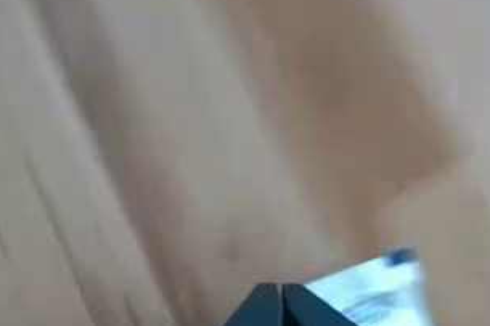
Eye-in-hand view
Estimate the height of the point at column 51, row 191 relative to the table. 0.0 cm
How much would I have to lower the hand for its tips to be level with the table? 2.6 cm
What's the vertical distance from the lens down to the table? 13.6 cm
